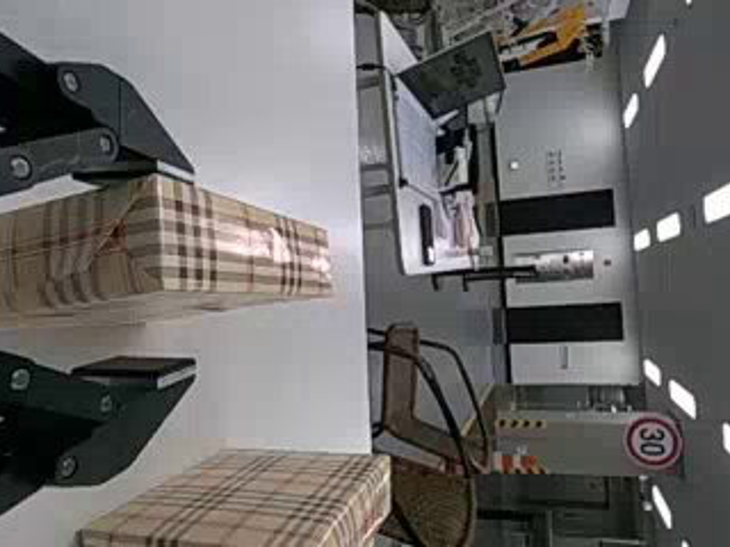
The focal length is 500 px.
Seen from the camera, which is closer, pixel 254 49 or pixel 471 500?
pixel 254 49

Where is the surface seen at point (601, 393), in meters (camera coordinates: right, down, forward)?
(4.443, 2.258, 9.006)

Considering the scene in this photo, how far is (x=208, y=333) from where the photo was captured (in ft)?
1.017

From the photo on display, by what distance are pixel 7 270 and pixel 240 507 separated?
13.5 centimetres

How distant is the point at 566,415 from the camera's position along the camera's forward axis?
749.1 cm

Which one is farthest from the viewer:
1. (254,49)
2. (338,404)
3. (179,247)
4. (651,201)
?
(651,201)

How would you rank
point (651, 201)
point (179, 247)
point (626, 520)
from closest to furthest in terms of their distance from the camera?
point (179, 247) → point (651, 201) → point (626, 520)

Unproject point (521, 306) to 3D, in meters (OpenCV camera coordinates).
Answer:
(3.100, 0.656, 9.624)

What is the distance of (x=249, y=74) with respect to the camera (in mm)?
374

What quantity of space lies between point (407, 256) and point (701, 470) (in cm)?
646.1

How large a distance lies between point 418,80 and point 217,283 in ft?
3.722

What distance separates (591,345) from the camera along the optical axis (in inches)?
361.48

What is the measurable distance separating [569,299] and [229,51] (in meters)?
9.885

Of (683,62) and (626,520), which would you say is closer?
(683,62)

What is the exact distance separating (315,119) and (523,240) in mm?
9590

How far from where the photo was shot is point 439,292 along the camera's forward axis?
194.87 inches

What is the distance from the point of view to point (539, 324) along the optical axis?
9496 mm

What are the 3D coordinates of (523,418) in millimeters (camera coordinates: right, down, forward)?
(2493, 2278, 7618)

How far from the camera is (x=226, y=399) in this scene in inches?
12.62

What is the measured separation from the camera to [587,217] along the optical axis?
29.835 ft

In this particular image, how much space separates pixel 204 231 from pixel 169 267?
0.017 meters

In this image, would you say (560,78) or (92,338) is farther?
(560,78)

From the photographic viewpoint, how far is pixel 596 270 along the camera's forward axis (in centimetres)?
913.1
